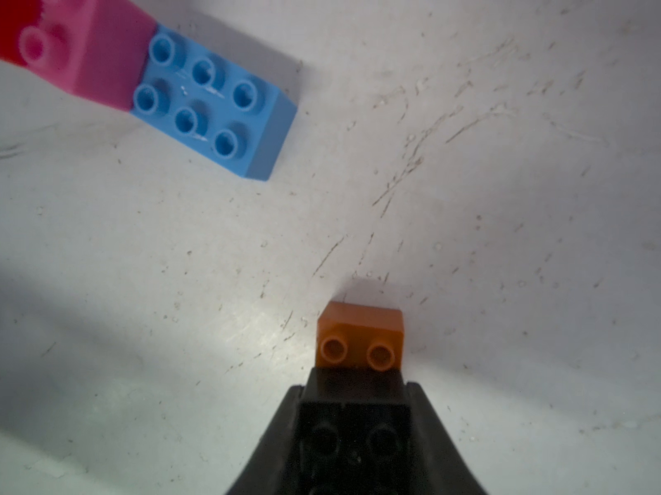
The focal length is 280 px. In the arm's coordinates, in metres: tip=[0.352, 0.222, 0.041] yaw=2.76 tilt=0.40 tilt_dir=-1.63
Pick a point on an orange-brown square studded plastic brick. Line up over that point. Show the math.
Orange-brown square studded plastic brick: at (361, 332)
Where the gripper would land: (353, 400)
Error right in the image ≈ 0.002 m
Error up in the image ≈ 0.021 m
Image right, in the arm's axes = (cos(yaw), sin(yaw)) = (cos(2.76), sin(2.76)) = (-0.928, 0.372)
Image up, in the arm's axes = (-sin(yaw), cos(yaw)) = (-0.372, -0.928)
Move = error right * image right + error up * image up = 0.002 * (-0.928, 0.372) + 0.021 * (-0.372, -0.928) = (-0.010, -0.019) m
New position = tip + move = (0.352, 0.222) + (-0.010, -0.019) = (0.342, 0.203) m
Distance to move = sqrt((-0.010)^2 + (-0.019)^2) = 0.021 m
Already lined up (within 0.02 m)? 0.021 >= 0.02, so no
